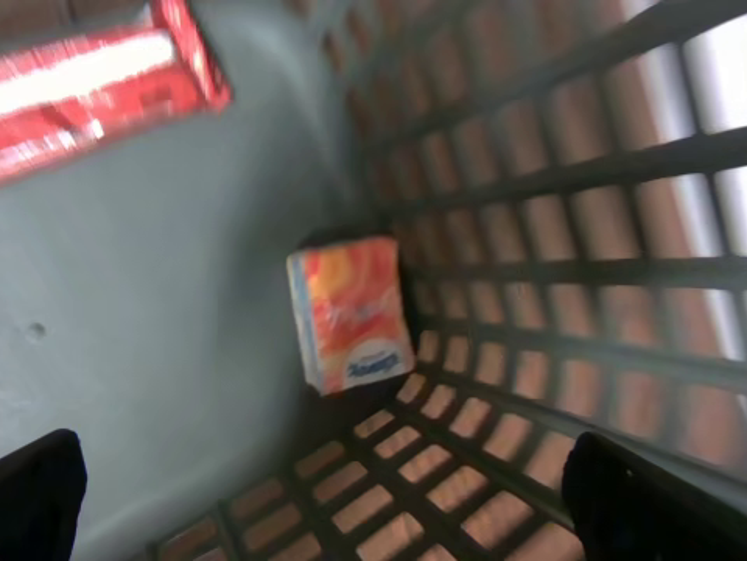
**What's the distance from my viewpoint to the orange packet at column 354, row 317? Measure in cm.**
About 26.0 cm.

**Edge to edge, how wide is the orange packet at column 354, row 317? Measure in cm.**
About 5.6 cm.

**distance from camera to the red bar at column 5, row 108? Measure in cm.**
About 20.6 cm.

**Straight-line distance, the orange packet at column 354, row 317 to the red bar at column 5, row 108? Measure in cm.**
About 18.0 cm.

